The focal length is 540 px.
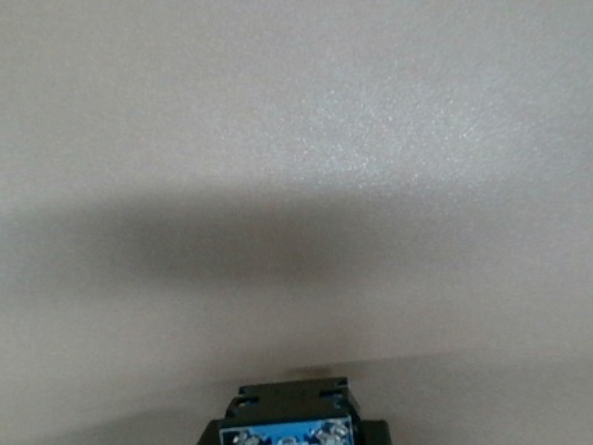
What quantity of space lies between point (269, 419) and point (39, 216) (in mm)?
91

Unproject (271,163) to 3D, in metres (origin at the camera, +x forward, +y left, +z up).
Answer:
(0.161, 0.007, 0.017)

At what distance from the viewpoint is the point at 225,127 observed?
0.529 ft

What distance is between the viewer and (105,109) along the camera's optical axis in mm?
163

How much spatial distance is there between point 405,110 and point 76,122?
0.316 feet

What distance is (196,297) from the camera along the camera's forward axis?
16.4cm

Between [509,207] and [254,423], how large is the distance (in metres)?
0.096

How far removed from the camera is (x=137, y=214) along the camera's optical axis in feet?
0.537

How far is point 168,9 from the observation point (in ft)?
0.526

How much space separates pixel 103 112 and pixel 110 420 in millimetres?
93

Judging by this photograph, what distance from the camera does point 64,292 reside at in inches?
6.52

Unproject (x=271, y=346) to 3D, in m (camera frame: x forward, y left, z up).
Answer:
(0.164, 0.008, -0.038)

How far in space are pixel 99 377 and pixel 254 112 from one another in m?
0.093

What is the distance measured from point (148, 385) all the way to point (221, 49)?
10.3cm

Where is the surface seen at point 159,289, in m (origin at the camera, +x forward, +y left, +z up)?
(0.164, 0.041, -0.020)

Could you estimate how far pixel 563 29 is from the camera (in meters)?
0.155

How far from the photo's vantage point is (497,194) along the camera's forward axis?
0.520ft

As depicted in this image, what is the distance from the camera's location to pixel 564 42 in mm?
156
